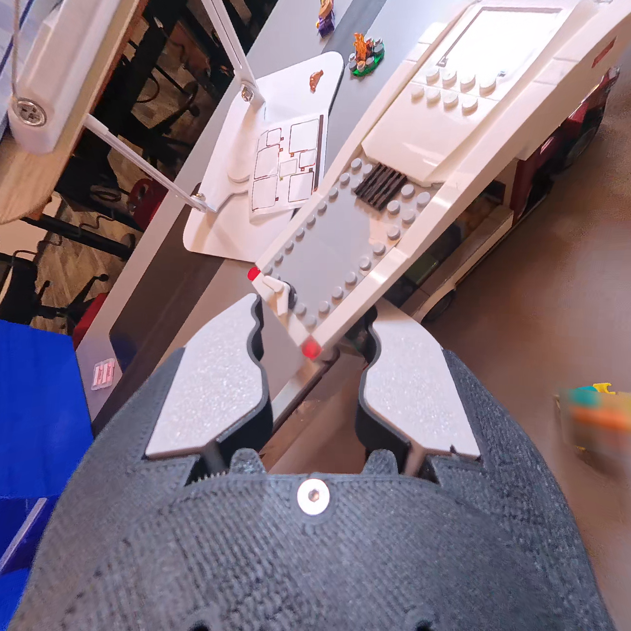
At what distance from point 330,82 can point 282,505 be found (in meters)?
0.34

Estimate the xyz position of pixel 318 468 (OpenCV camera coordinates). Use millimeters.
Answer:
(2, 104, 180)

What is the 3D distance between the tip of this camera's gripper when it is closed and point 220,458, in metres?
0.09

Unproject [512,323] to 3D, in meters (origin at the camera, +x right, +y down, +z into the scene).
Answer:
(0.107, 0.004, 0.143)

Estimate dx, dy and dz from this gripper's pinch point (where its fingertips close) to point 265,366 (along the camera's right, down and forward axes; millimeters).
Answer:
(-42, 52, 80)

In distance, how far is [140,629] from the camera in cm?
3.6

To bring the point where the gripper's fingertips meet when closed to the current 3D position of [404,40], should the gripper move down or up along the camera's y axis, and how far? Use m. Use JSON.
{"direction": "up", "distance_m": 0.224}

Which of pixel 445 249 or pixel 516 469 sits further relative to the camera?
pixel 445 249

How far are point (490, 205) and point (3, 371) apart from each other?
51.7 cm

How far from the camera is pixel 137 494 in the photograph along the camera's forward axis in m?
0.05

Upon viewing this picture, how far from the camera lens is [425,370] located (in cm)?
8.3

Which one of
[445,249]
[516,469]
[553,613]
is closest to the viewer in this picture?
[553,613]

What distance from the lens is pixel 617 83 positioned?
143 mm

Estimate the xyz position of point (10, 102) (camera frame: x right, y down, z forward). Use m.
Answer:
(-0.145, -0.102, 0.126)

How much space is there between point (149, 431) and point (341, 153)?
0.13 m

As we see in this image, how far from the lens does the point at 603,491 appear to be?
114 millimetres

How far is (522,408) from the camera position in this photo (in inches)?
5.26

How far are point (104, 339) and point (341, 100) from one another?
1.417 ft

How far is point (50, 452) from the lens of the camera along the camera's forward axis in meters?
0.29

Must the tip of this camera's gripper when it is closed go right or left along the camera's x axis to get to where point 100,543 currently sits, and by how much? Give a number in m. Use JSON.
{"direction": "left", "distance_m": 0.038}

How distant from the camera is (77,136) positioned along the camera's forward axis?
0.16m

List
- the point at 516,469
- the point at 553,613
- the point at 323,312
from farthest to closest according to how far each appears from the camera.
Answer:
the point at 323,312
the point at 516,469
the point at 553,613

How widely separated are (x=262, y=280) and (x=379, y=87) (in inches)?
8.60

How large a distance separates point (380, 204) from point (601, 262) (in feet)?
0.39

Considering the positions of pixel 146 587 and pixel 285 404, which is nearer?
pixel 146 587

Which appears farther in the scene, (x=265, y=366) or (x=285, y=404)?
(x=265, y=366)

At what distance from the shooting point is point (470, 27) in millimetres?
102
